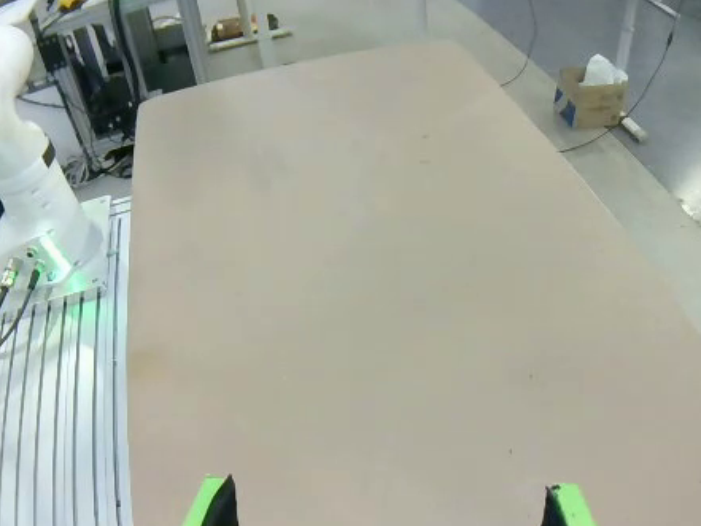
distance camera the surface at x=175, y=250
(in metres)
=> 0.69 metres.
Please report the distance between the lens and the surface at x=302, y=107. (in metres)
=> 0.91 metres.
Work out how far the surface at x=676, y=139 is from the camera's viewpoint. (in metres)
=> 2.32 metres.
Could you check which is nearer to the camera, the surface at x=673, y=251 or the surface at x=485, y=3?
=> The surface at x=673, y=251.
Is the surface at x=116, y=174 nearer the camera than the surface at x=135, y=363, or is it the reverse?
=> The surface at x=135, y=363.
